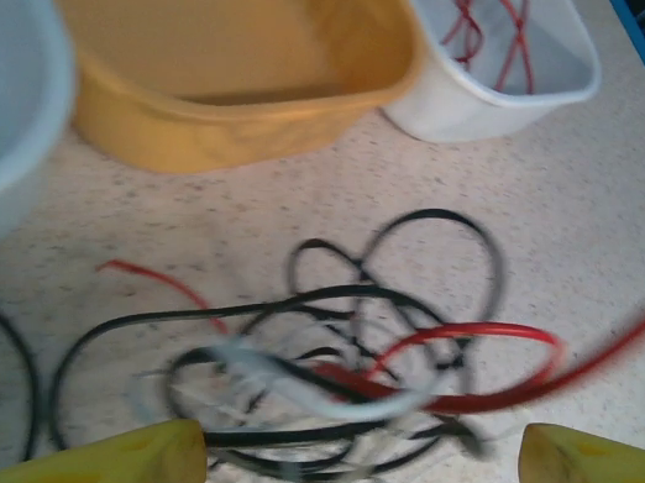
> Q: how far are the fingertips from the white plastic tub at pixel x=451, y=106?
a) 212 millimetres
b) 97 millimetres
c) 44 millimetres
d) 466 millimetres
a
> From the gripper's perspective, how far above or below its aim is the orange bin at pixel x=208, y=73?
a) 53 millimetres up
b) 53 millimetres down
a
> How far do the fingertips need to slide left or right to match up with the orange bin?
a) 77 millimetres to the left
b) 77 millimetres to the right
a
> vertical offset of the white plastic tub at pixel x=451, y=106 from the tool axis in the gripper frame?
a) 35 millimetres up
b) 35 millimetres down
a
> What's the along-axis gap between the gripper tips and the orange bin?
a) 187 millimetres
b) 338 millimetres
a
